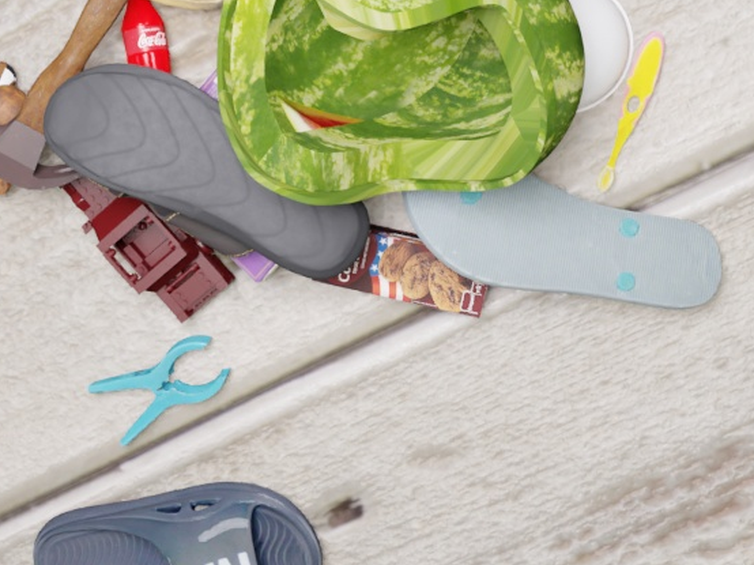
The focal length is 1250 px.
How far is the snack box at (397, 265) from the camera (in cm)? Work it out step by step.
Endpoints: (326, 279), (480, 314)
True span ~ 13.1 cm
Apparent span = sqrt((480 - 326)**2 + (314 - 279)**2) = 158 px
Distance from the camera = focal length * true span / apparent span = 1250 * 13.1 / 158 = 103.6 cm
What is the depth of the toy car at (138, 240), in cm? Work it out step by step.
Endpoints: (62, 187), (219, 293)
True span ~ 15.9 cm
Apparent span = sqrt((219 - 62)**2 + (293 - 187)**2) = 189 px
Distance from the camera = focal length * true span / apparent span = 1250 * 15.9 / 189 = 105.2 cm
